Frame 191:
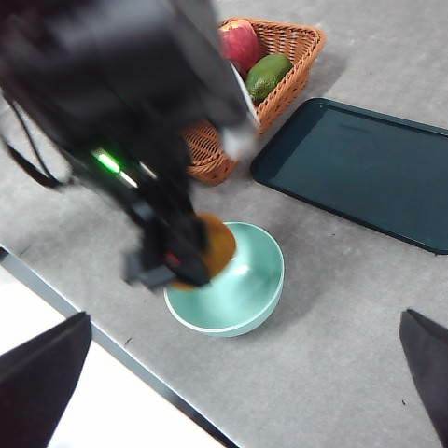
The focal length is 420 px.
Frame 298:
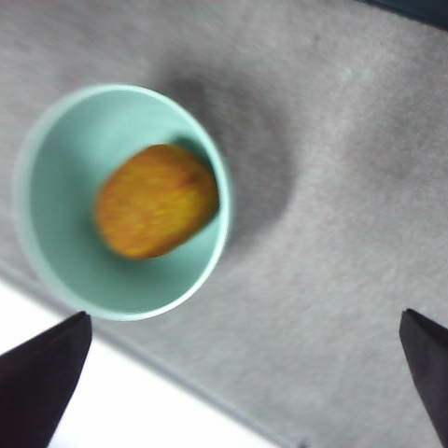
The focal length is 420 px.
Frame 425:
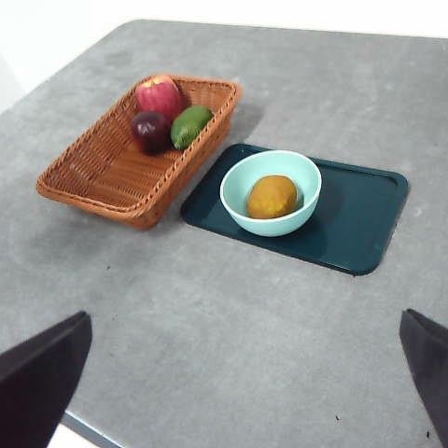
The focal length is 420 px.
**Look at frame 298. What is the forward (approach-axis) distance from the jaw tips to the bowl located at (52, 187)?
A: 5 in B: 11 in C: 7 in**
A

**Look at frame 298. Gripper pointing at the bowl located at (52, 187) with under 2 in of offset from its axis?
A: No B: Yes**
A

